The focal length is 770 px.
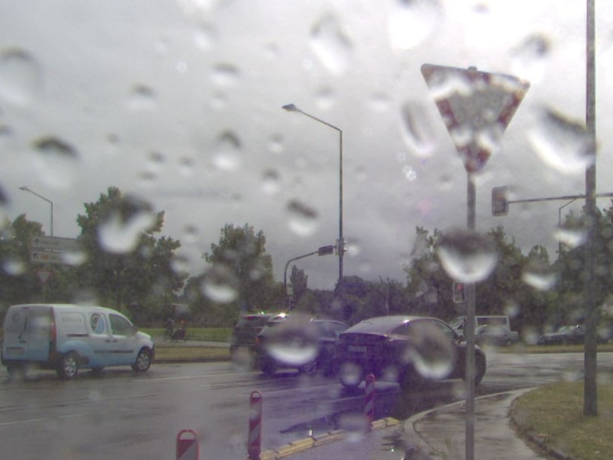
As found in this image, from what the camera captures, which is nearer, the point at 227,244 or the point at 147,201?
the point at 147,201

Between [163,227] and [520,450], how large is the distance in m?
46.3

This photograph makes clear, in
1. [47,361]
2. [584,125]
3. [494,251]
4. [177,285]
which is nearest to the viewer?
[584,125]

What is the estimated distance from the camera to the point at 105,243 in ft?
169

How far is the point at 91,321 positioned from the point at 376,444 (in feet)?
40.0

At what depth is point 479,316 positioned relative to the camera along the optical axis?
58089 mm

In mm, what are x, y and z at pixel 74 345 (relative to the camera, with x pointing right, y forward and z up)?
(-5719, 19279, -2770)

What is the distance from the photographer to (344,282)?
3398 centimetres

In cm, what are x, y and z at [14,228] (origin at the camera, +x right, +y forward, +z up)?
(-2138, 5830, 4)

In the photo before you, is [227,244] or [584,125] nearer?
[584,125]

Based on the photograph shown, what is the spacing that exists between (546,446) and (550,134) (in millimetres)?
4762

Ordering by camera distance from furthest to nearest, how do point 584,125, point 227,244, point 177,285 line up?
point 227,244 → point 177,285 → point 584,125

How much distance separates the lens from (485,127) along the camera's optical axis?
5.37 meters

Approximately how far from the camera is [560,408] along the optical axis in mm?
12228

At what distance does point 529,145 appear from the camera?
530cm

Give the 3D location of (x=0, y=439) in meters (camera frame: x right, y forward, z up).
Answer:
(-3.86, 9.78, -2.55)

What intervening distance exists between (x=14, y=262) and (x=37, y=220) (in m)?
3.89

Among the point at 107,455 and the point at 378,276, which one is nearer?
the point at 107,455

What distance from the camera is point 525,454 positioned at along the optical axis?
8556 millimetres

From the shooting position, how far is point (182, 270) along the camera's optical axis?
2121 inches

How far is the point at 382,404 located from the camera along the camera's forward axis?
10656 mm

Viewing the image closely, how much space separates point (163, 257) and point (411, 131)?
49.7 metres

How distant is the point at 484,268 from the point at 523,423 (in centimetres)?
4117
